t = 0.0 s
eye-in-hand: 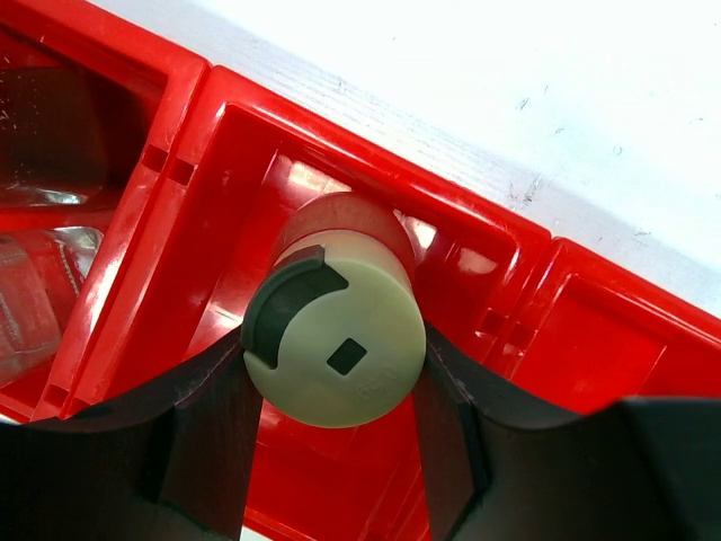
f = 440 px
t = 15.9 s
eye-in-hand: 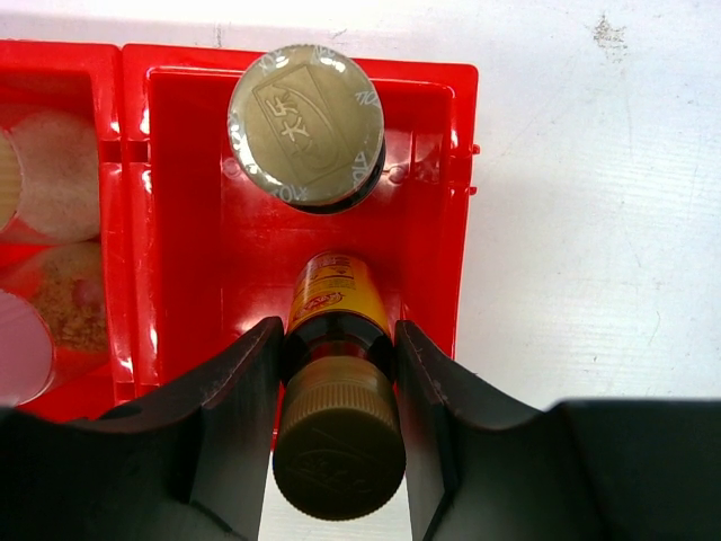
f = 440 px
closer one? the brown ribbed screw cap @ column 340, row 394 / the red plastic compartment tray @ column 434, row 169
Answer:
brown ribbed screw cap
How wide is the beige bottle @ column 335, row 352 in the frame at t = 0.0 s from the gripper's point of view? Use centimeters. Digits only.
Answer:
4.4
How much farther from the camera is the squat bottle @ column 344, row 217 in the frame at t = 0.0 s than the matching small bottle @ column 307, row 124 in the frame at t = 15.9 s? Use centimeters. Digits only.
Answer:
6.1
